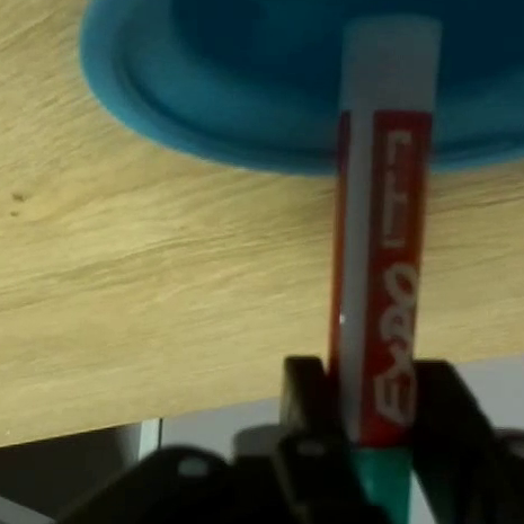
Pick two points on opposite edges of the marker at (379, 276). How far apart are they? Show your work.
Physical size ~ 1.5 cm
Edge pixels: (335, 274), (418, 278)
Size in pixels = sqrt((418 - 335)**2 + (278 - 274)**2) = 83 px
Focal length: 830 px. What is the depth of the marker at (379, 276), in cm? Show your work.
Distance = focal length * physical size / size in pixels = 830 * 1.5 / 83 = 15.0 cm
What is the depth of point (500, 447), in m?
0.127
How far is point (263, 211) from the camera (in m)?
0.285
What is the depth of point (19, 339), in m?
0.374
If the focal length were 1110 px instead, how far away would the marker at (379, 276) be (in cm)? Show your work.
Distance = focal length * physical size / size in pixels = 1110 * 1.5 / 83 = 20.1 cm
